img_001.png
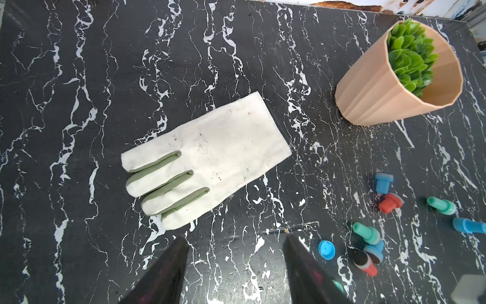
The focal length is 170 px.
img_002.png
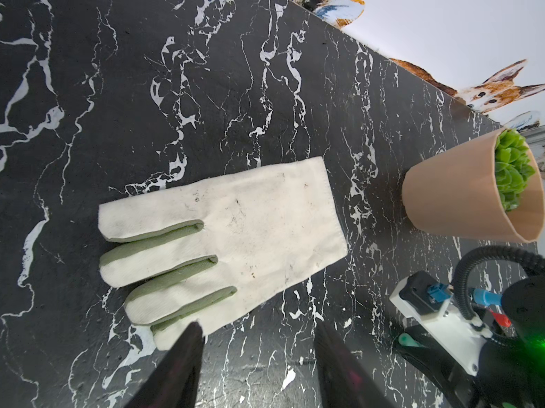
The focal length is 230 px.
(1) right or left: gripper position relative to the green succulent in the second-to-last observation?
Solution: Left.
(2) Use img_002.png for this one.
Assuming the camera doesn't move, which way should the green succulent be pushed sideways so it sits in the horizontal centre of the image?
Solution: Left.
